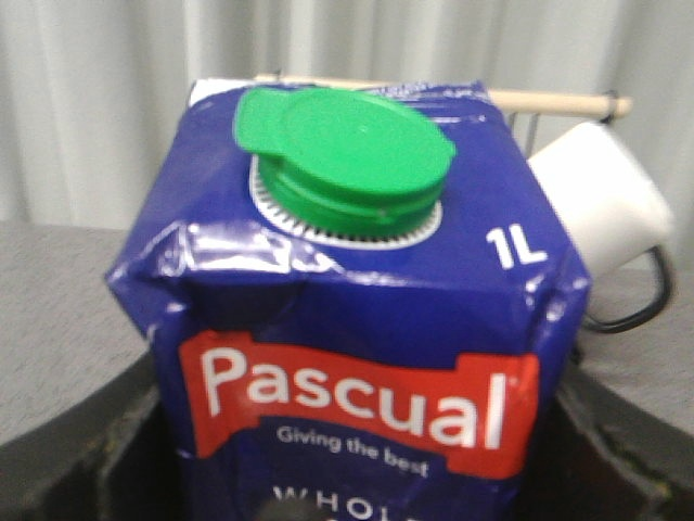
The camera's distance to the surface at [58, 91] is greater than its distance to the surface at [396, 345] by 0.41 m.
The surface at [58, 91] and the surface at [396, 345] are 0.51 m apart.
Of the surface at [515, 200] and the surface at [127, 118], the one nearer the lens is the surface at [515, 200].
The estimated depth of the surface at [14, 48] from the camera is 0.47 m.
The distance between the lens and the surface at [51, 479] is 0.06 m.
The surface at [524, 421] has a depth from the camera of 0.07 m.
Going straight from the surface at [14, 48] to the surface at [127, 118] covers 0.11 m.
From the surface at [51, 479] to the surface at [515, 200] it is 0.07 m.
